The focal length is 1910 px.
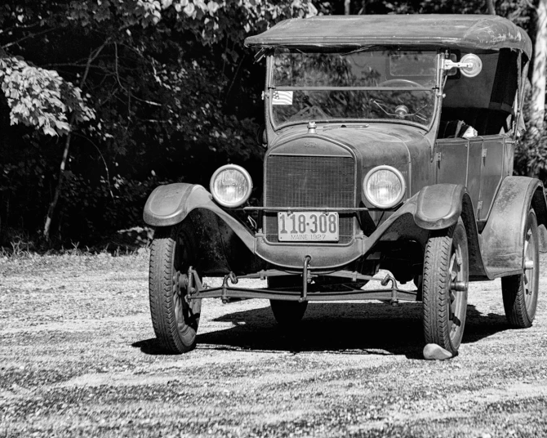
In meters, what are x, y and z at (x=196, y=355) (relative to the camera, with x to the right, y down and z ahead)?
(-0.52, 0.93, 12.95)

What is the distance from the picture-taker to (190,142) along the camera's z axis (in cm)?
3259

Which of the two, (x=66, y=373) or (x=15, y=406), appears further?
(x=66, y=373)

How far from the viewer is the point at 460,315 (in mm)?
12975

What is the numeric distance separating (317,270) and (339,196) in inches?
20.0

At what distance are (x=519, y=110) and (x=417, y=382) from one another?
6.36m

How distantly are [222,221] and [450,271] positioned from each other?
189 cm

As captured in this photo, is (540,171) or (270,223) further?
(540,171)

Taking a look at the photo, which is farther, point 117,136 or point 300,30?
point 117,136

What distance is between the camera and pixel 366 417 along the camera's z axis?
9257mm

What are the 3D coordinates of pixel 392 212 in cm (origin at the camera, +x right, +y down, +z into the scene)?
(81, -5, 1310)

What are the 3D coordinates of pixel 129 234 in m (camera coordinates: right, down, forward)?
(-2.42, 0.27, 32.10)

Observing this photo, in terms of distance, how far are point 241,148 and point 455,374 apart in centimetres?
2097

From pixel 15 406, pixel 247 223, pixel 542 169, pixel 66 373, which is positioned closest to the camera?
pixel 15 406

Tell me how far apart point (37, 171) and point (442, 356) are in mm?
18081

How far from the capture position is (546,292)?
800 inches

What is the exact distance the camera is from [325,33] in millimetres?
14666

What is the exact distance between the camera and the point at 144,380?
11147mm

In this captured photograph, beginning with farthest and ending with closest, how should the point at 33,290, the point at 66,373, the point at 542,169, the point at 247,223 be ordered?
the point at 542,169
the point at 33,290
the point at 247,223
the point at 66,373

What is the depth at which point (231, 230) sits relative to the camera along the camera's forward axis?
1332 cm

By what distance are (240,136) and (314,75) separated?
1761cm

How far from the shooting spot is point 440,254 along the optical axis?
473 inches

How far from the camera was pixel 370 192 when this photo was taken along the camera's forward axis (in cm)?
1246
